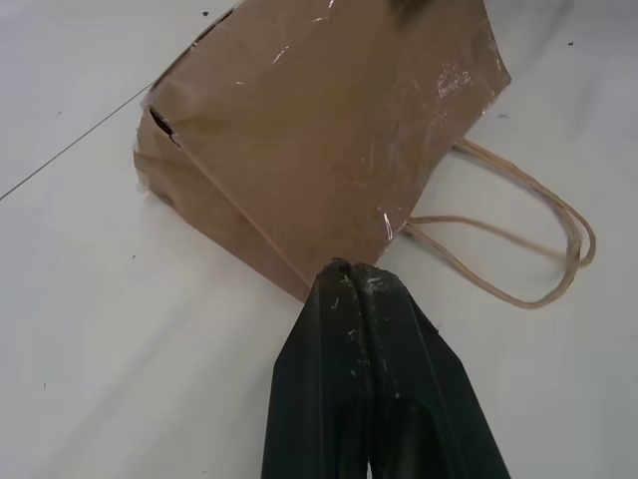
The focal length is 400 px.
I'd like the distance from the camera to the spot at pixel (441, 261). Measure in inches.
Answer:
8.0 inches
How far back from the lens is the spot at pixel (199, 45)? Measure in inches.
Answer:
5.1 inches
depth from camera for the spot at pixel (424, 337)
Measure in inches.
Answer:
2.7 inches
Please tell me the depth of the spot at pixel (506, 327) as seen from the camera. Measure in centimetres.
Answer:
18.7 centimetres
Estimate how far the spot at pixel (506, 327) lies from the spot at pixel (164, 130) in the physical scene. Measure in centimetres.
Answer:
17.0 centimetres
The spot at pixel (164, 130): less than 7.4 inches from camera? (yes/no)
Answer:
Yes
